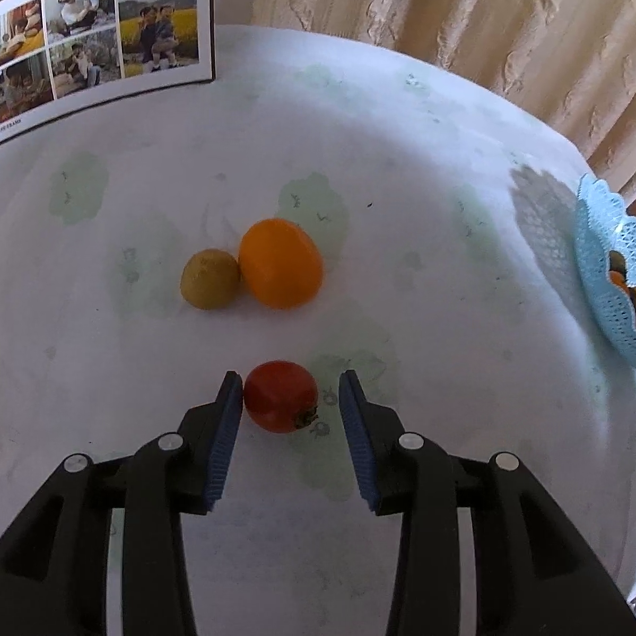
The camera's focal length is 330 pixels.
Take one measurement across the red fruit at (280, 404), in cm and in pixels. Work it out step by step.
Physical size: about 2.8 cm
Edge pixels: (280, 360), (280, 433)
Size in the image = 433 - 360 = 73 px
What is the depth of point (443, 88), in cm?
30.4
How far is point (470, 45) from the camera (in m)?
0.438
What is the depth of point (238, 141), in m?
0.205
